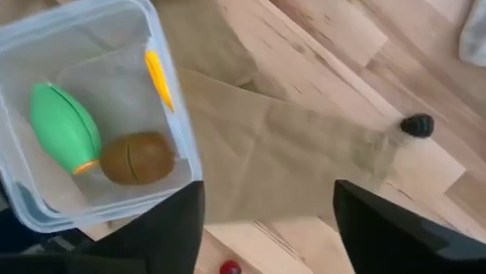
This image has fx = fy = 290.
If you tore the picture into two strips with a vertical tear separating the brown kiwi from the red cherry located at (x=230, y=270), which strip would the brown kiwi be on, the left or right strip?
Left
Hit the brown kiwi sideways toward the farthest side edge of the frame. Which way is that, right or left?
Right
After rotating the image 180 degrees, would the red cherry located at (x=230, y=270) be shown higher than the brown kiwi?
Yes
